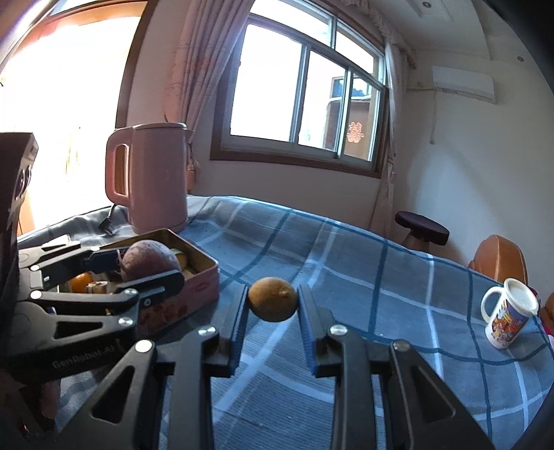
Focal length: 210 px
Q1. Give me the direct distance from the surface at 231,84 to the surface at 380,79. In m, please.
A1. 1.84 meters.

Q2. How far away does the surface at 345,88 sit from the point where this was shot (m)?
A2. 1.47 meters.

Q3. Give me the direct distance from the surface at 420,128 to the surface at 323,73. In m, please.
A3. 1.37 meters.

